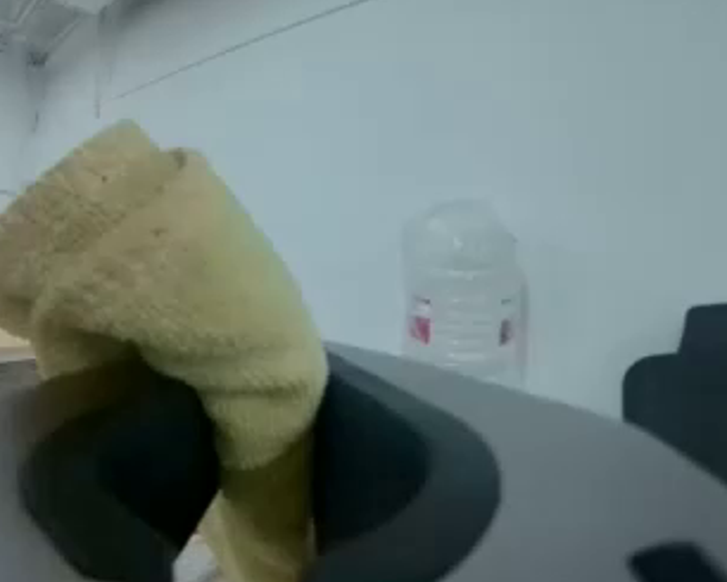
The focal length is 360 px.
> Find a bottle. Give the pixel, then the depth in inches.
(464,295), 30.5in
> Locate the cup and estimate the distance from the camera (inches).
not in this picture
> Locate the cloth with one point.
(160,305)
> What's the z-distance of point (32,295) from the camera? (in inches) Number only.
2.4
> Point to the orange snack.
not found
